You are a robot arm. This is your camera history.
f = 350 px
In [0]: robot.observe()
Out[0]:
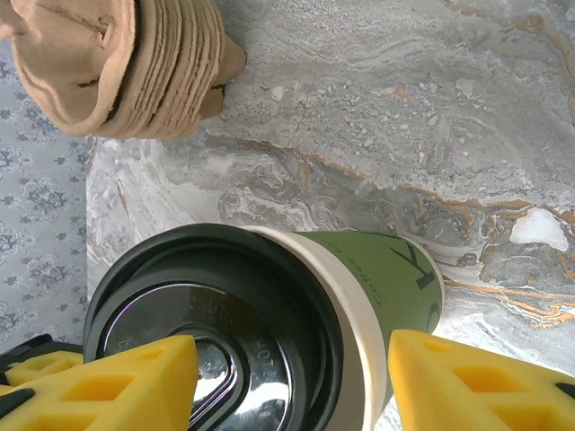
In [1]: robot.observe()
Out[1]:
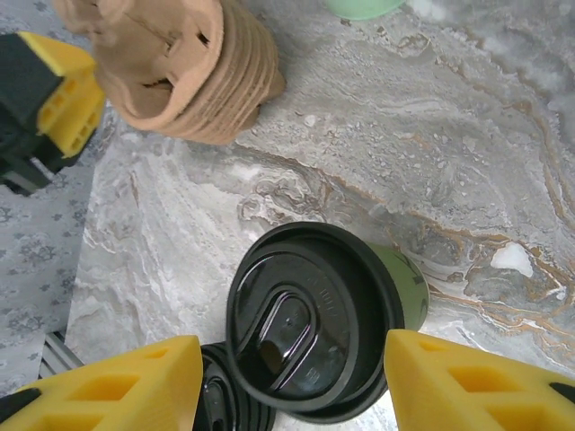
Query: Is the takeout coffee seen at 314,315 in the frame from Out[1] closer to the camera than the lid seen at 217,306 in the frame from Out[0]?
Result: no
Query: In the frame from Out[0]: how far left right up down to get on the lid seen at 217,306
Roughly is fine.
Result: left 2 cm / up 1 cm
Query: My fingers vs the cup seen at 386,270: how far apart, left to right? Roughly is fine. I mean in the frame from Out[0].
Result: right 4 cm
